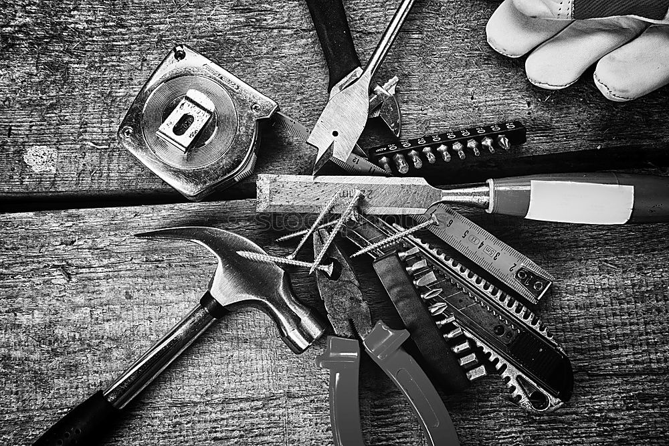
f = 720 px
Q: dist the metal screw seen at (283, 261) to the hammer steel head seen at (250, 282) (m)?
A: ~0.022 meters
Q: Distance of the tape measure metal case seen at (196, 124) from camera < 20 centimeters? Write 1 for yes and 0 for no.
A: 0
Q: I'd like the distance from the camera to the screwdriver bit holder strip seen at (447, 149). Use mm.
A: ~417 millimeters
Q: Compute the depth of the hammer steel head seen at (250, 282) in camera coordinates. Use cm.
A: ~39.3 centimeters
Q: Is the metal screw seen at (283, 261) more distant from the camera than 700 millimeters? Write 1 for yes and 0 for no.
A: 0
